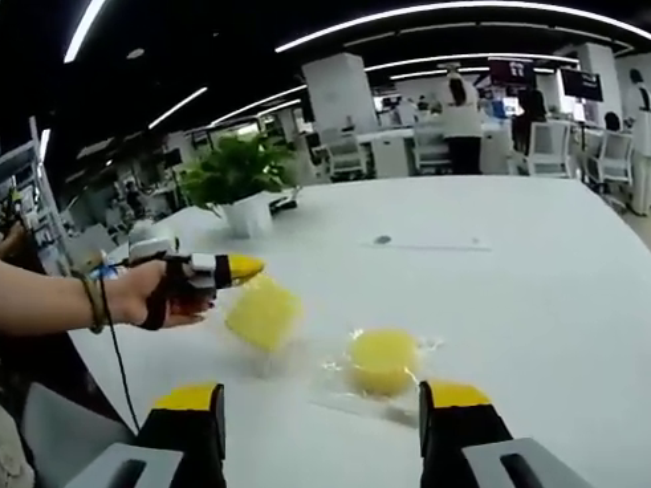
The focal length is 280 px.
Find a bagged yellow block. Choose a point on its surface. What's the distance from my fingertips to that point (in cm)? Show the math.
Where the fingertips would meet: at (344, 377), depth ~ 12.8 cm
Bagged yellow block: at (264, 314), depth ~ 35.4 cm
Forward = object depth - fingertip depth = 35.4 - 12.8 = 22.6 cm
Right of the fingertips ~ -8.5 cm
Down from the fingertips ~ 1.1 cm
Distance = sqrt(forward**2 + right**2 + down**2) = sqrt(22.6**2 + (-8.5)**2 + 1.1**2) = 24.2 cm
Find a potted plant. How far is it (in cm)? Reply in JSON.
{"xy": [230, 181], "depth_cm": 71.8}
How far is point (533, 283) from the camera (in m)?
0.370
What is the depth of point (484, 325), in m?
0.335
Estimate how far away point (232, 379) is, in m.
0.364
